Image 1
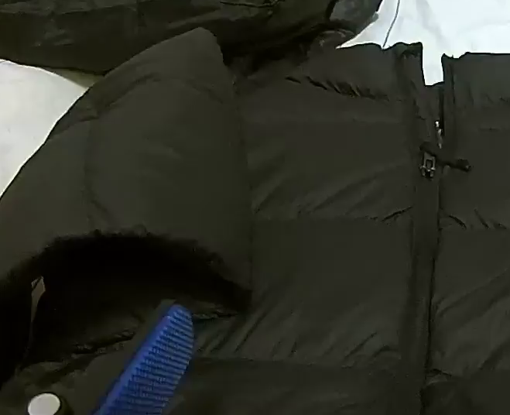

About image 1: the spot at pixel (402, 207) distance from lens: 27.7 cm
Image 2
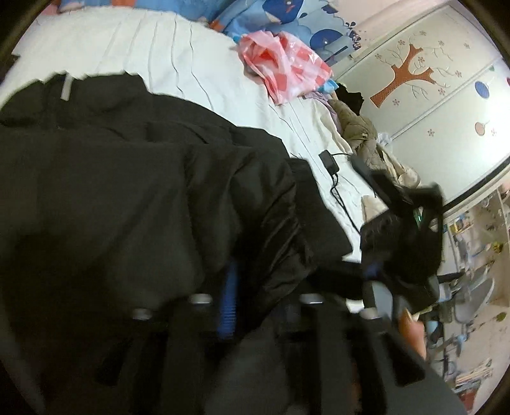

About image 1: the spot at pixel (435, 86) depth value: 36.8 cm
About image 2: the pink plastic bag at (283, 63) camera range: 46.1 cm
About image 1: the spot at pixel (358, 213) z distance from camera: 27.9 cm
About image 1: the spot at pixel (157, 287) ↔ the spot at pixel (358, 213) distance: 12.5 cm
